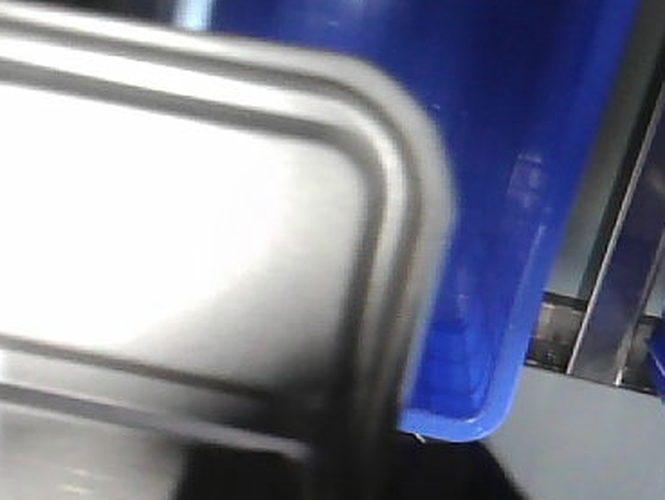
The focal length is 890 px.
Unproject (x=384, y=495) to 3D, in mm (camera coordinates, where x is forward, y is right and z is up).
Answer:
(99, 6, -27)

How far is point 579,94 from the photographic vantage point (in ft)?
1.397

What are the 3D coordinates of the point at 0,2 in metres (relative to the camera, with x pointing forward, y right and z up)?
(0.098, -0.036, 0.027)

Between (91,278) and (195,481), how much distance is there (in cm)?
2.9

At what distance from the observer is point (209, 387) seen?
0.112 meters

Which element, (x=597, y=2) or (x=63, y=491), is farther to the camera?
(x=597, y=2)

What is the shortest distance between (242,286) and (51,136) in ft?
0.093

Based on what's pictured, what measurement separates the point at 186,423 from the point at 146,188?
3.1 cm

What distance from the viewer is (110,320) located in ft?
0.362

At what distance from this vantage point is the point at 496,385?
1.658ft

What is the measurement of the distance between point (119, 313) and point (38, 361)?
1.3cm

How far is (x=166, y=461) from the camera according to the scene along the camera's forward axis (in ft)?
0.384

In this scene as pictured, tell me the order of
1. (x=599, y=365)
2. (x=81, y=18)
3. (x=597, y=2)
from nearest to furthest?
(x=81, y=18)
(x=597, y=2)
(x=599, y=365)

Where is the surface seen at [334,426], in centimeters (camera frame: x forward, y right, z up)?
(10.9, 0.0, -2.2)

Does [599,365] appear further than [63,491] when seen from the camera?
Yes

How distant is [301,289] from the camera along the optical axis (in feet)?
0.353

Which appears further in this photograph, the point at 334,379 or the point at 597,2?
the point at 597,2

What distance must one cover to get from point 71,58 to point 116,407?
0.145ft

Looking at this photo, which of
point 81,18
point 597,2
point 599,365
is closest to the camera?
point 81,18

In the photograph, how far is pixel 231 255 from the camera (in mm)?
107

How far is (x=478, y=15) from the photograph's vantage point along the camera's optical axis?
2.026 ft

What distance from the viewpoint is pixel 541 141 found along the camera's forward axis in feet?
1.586
